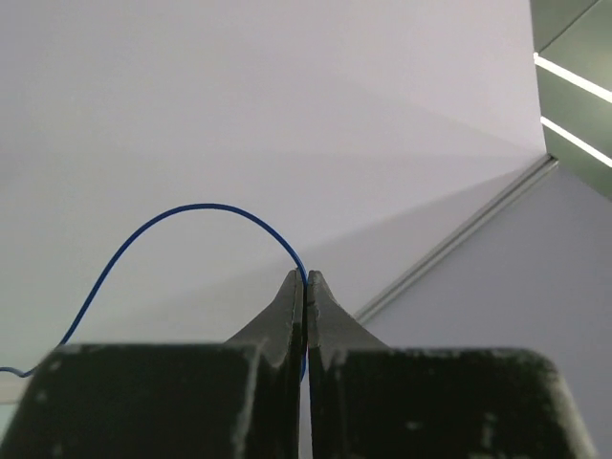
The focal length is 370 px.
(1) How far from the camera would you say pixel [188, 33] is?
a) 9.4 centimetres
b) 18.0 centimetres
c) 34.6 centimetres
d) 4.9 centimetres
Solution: c
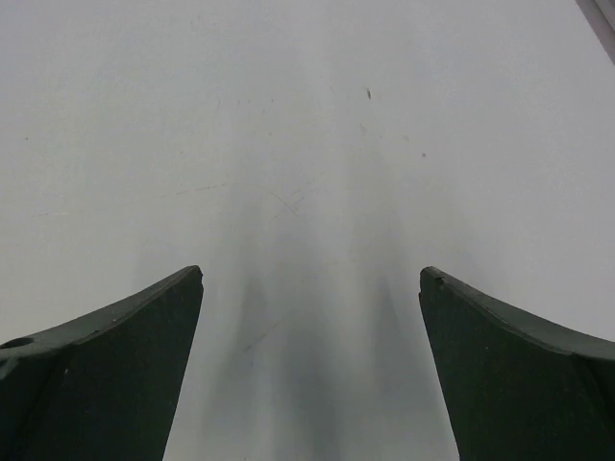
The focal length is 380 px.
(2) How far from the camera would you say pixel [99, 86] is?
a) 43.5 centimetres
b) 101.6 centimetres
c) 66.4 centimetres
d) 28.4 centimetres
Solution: d
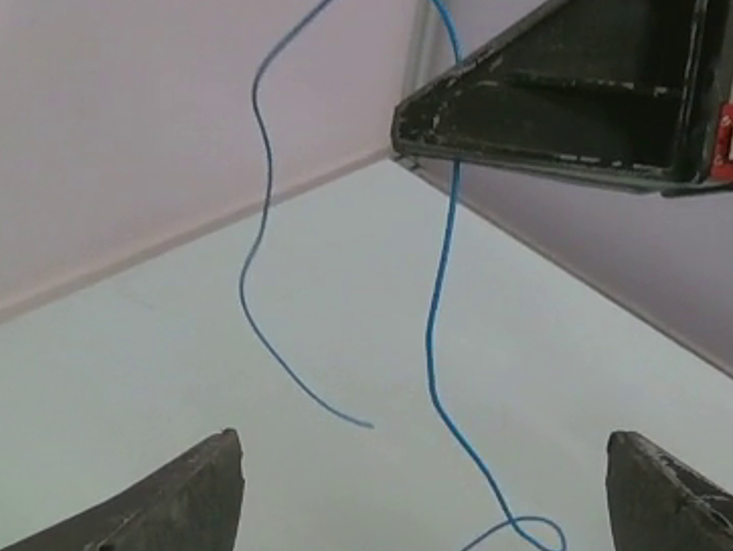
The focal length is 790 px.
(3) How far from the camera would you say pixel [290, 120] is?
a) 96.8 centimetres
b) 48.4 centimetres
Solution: a
